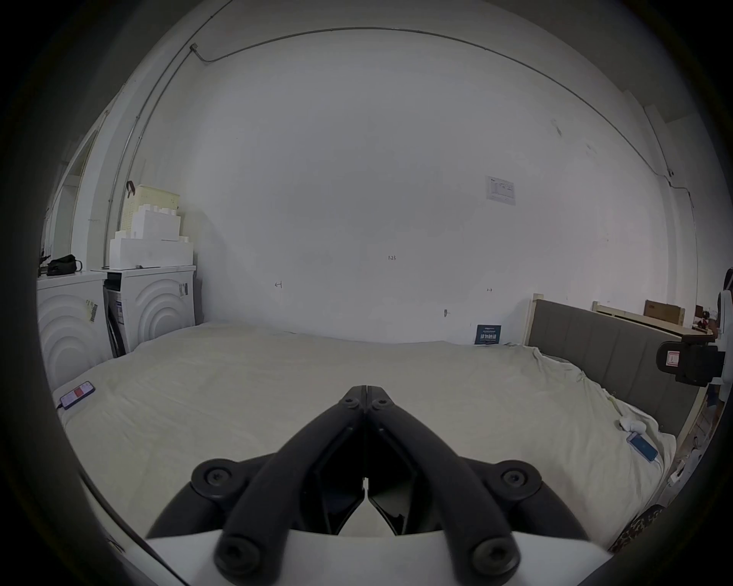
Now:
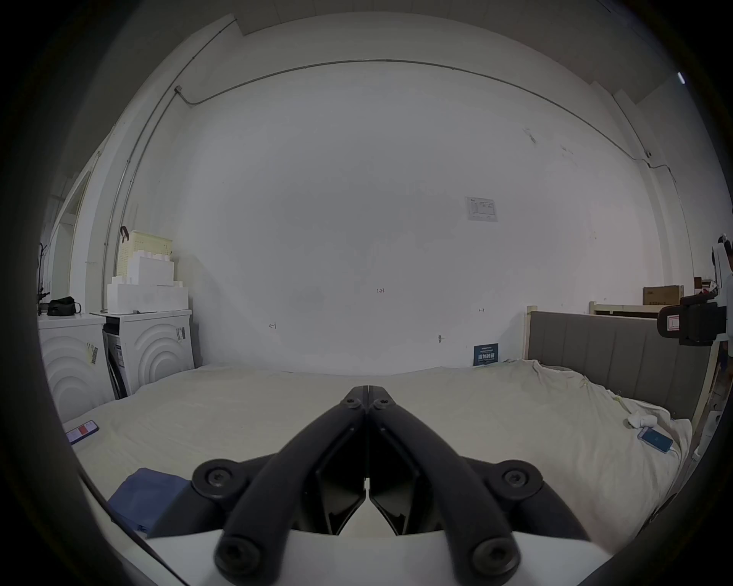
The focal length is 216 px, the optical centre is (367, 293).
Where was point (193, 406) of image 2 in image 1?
[193, 363]
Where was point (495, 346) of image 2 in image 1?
[498, 328]
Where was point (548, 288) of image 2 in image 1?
[555, 279]
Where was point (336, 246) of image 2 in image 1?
[350, 209]
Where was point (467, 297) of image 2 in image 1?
[476, 275]
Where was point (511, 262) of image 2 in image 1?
[523, 247]
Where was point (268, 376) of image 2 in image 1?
[271, 335]
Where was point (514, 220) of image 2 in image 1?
[531, 207]
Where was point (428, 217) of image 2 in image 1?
[447, 190]
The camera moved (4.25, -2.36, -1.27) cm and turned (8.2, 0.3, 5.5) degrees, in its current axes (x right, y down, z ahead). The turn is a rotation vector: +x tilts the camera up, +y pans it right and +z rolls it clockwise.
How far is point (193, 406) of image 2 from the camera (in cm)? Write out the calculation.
Same point in image 1: (193, 363)
Lens distortion: too large to triangulate
Estimated depth ≈ 57.4 cm
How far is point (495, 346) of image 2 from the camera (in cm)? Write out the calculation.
Same point in image 1: (498, 328)
Lens distortion: too large to triangulate
Estimated depth ≈ 118.1 cm
